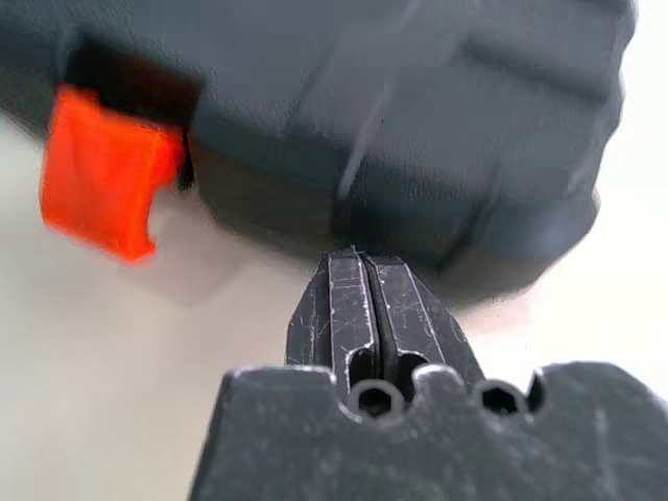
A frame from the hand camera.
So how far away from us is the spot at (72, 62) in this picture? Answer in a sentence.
I'd say 4.0 inches.

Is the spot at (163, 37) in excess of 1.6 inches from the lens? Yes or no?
yes

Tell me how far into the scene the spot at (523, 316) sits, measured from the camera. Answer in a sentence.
It's roughly 5.9 inches from the lens.

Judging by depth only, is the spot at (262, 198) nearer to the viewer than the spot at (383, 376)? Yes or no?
no

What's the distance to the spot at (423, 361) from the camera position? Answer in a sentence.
I'd estimate 2.4 inches.

